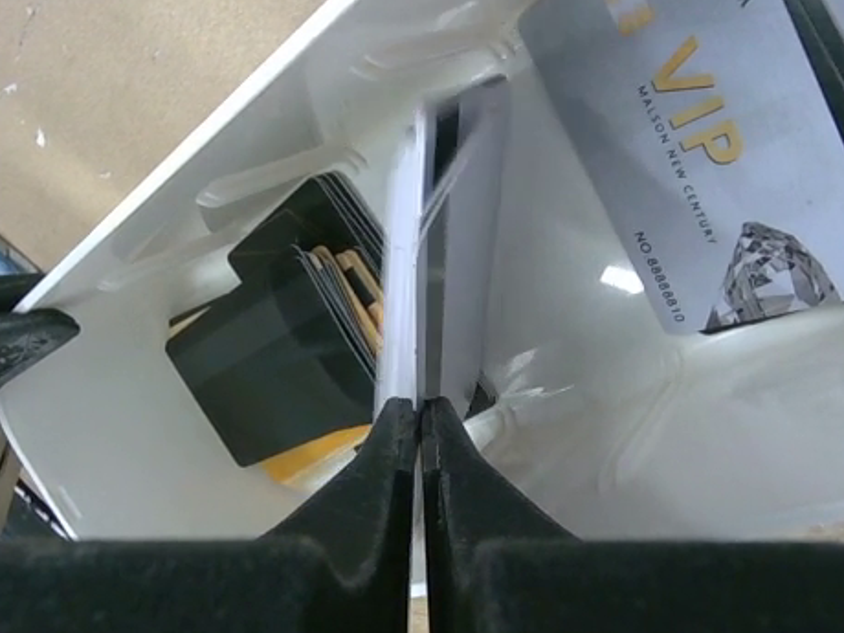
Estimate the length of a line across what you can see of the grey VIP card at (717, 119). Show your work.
Real span ≈ 5.3 cm
Edges: (590, 174), (815, 79)
Apparent span = √((815 − 590)² + (174 − 79)²) = 244 px
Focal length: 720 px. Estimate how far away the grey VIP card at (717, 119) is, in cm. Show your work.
Depth = focal length × real span ÷ apparent span = 720 × 5.3 ÷ 244 = 15.6 cm
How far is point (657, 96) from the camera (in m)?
0.166
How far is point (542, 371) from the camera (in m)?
0.211
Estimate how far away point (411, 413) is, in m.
0.131
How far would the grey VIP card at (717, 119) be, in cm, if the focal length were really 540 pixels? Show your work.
Depth = focal length × real span ÷ apparent span = 540 × 5.3 ÷ 244 = 11.7 cm
